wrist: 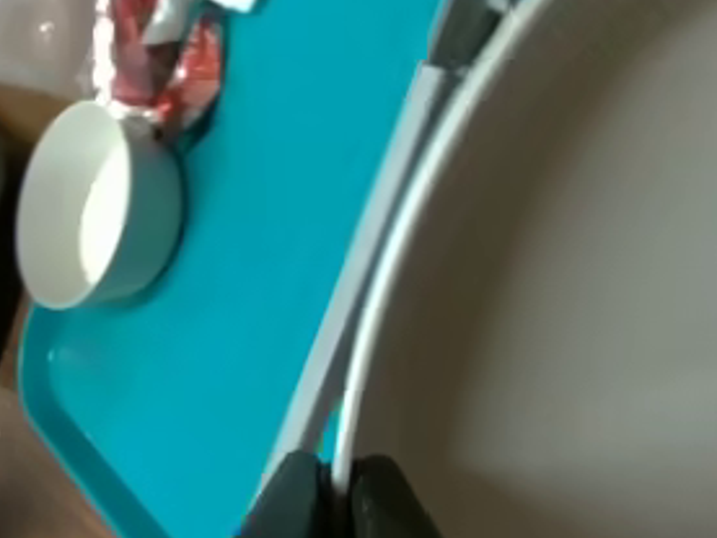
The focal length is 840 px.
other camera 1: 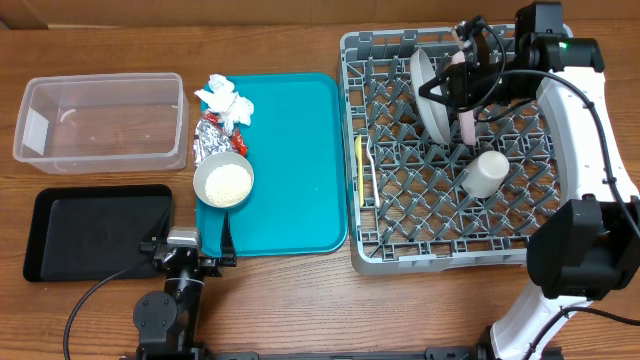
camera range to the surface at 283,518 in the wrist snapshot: 77 millimetres
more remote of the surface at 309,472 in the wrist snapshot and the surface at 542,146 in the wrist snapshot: the surface at 542,146 in the wrist snapshot
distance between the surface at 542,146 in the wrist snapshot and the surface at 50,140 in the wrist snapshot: 447 millimetres
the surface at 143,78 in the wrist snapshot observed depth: 453 millimetres
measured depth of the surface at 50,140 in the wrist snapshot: 501 millimetres
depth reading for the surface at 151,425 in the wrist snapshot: 476 millimetres
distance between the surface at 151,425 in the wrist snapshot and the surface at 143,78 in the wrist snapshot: 193 millimetres
